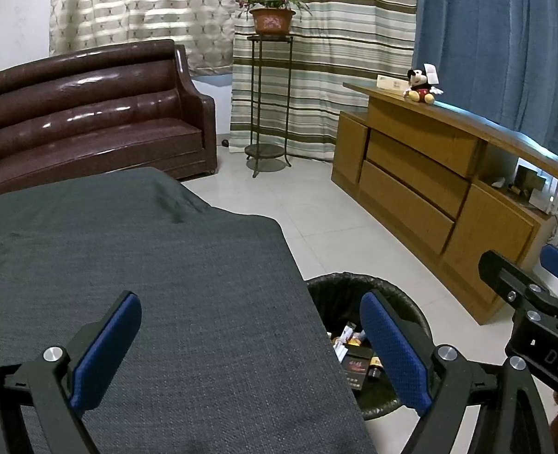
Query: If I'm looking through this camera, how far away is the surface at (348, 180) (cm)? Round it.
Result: Maybe 172 centimeters.
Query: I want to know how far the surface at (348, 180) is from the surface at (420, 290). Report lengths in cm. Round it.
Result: ~86 centimeters
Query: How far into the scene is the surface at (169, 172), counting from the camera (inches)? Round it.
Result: Roughly 66 inches.
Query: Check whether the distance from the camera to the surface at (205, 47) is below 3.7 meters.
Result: Yep
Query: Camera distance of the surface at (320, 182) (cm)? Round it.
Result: Depth: 189 centimeters.
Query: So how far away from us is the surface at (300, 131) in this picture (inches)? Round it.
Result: The depth is 82 inches.
